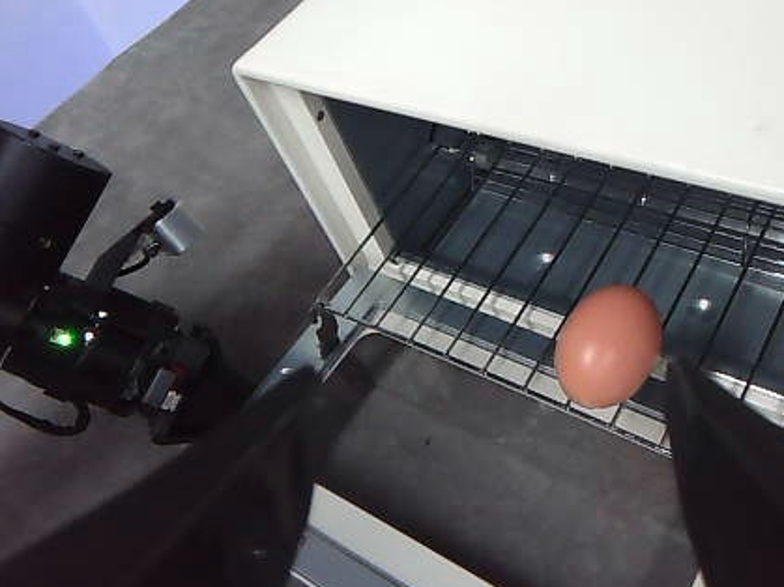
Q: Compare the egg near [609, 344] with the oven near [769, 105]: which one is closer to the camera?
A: Looks like the oven.
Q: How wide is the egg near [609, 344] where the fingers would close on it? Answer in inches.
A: I'd estimate 1.7 in.
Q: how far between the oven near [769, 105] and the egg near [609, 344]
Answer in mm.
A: Straight line: 127 mm.
